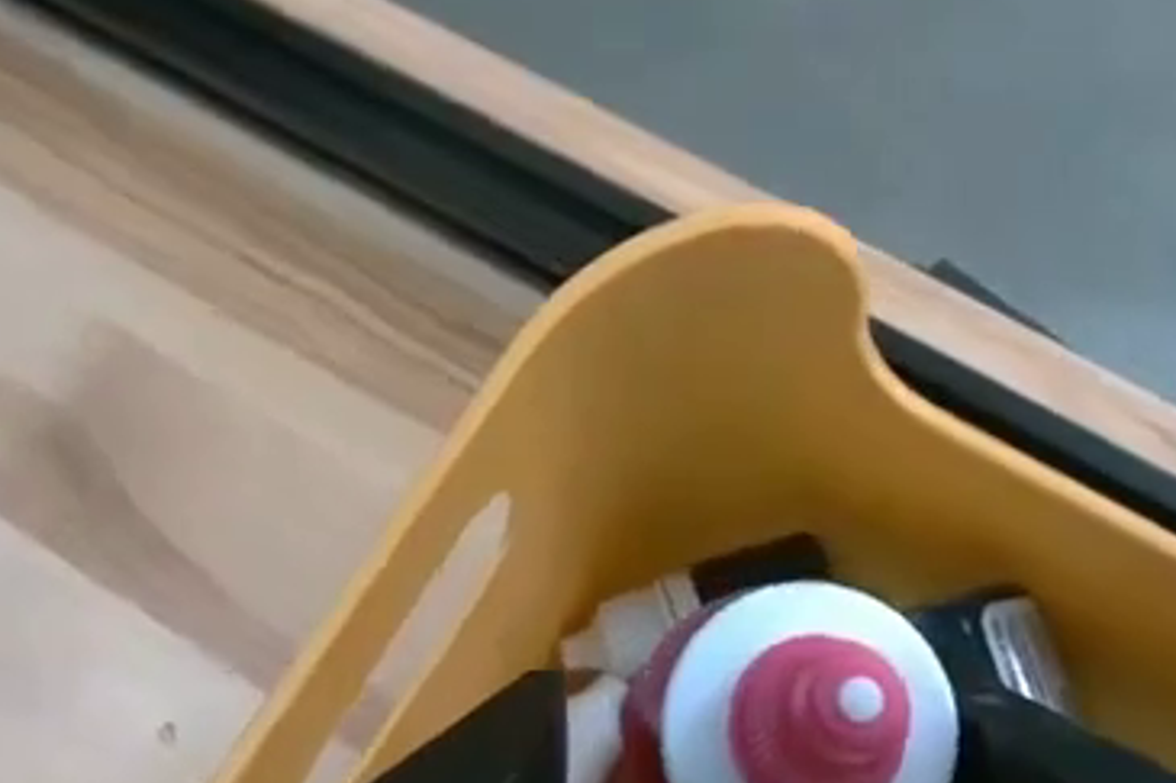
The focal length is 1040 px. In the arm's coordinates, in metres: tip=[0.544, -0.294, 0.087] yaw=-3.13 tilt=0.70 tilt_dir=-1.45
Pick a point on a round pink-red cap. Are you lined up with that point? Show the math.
Round pink-red cap: pixel (803, 723)
Spot straight below the gripper: (762, 709)
Error right in the image ≈ 0.003 m
Error up in the image ≈ -0.004 m
Image right, in the arm's axes = (cos(yaw), sin(yaw)) = (cos(-3.13), sin(-3.13)) = (-1.000, -0.012)
Image up, in the arm's axes = (-sin(yaw), cos(yaw)) = (0.012, -1.000)
Move = error right × image right + error up × image up = 0.003 × (-1.000, -0.012) + (-0.004) × (0.012, -1.000) = (-0.003, 0.004) m
New position = tip + move = (0.544, -0.294) + (-0.003, 0.004) = (0.541, -0.290) m
Distance to move = √((-0.003)² + 0.004²) = 0.005 m
Lined up (within 0.02 m)? 0.005 < 0.02, so yes
